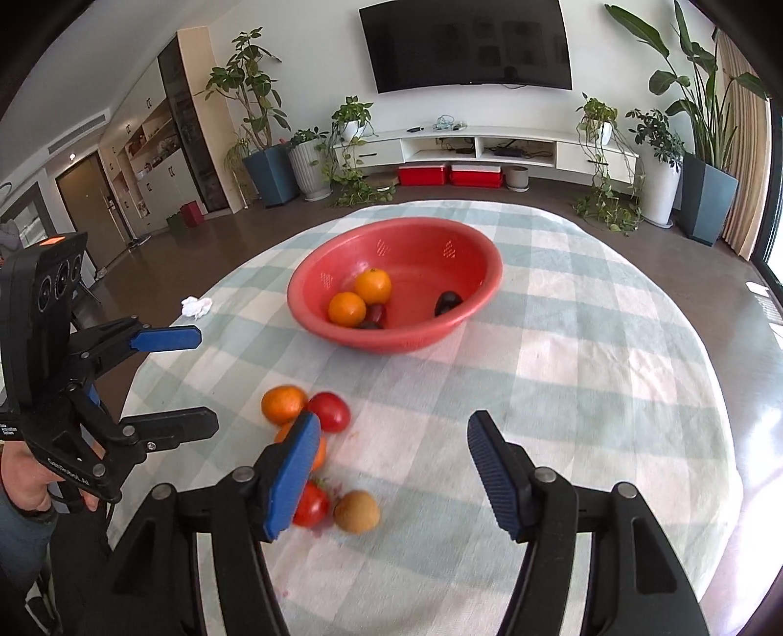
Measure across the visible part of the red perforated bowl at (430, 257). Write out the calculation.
Physical span ≈ 18.3 cm
Opposite edges: (287, 301), (502, 271)
Span in the image = √((502 - 287)² + (301 - 271)²) = 217 px
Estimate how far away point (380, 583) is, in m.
0.14
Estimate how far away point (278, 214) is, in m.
2.18
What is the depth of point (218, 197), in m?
2.60
